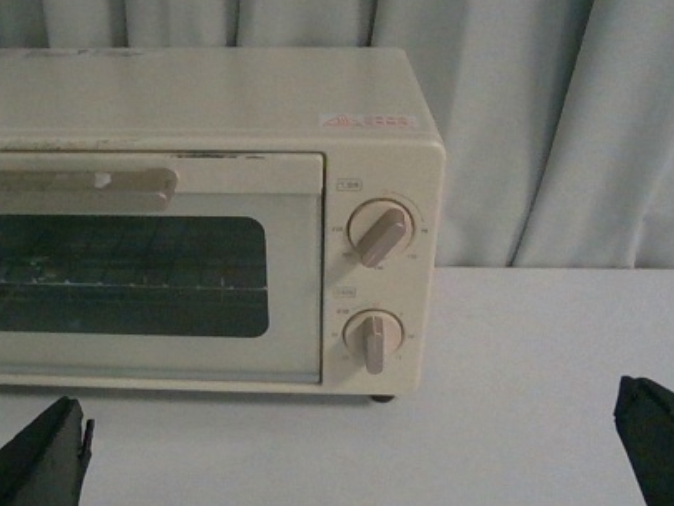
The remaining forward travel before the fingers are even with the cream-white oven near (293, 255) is 25.7 centimeters.
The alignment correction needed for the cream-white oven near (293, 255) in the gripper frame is 0.5 centimeters right and 12.3 centimeters down.
